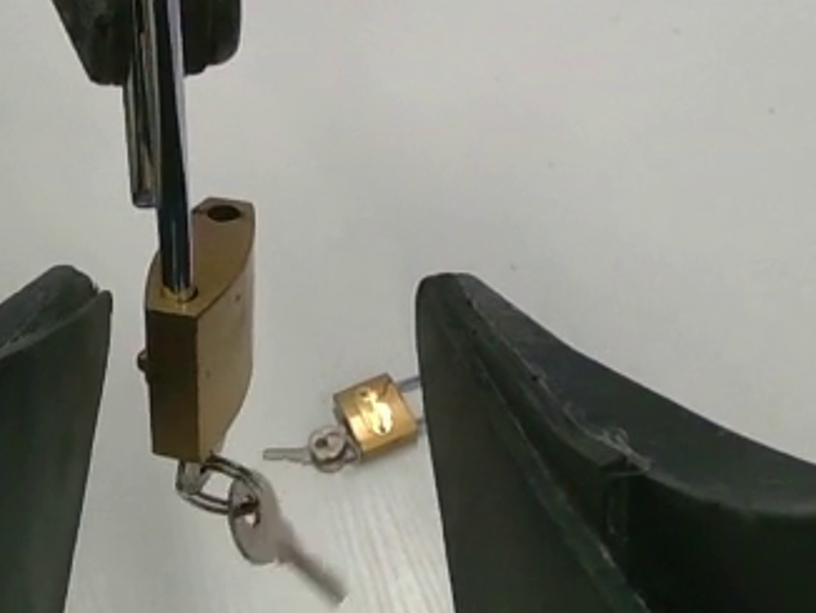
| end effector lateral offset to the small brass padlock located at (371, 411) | right: 4 cm |
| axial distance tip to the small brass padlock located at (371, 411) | 10 cm |
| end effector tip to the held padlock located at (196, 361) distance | 2 cm |
